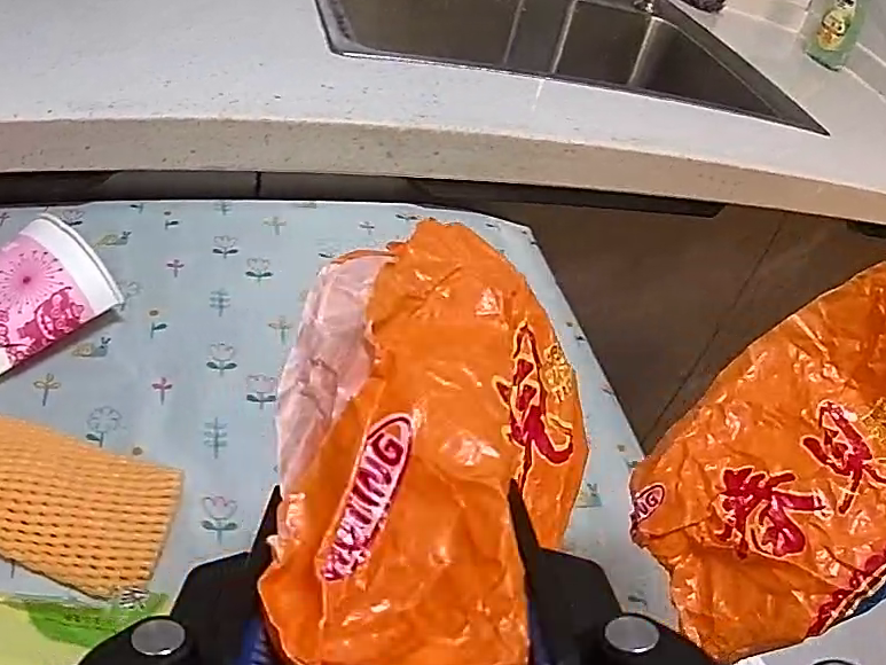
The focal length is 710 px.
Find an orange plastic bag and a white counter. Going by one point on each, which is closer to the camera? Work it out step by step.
Orange plastic bag: pixel (437, 493), depth ≈ 9.1 cm
White counter: pixel (162, 67), depth ≈ 47.5 cm
Depths: 9.1 < 47.5
Closer: orange plastic bag
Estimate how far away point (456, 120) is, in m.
0.48
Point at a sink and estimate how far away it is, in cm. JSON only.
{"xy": [540, 21], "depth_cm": 91.8}
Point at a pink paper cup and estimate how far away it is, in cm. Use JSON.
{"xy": [30, 307], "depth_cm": 33.7}
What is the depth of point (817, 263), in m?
0.69
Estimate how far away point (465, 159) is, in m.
0.49
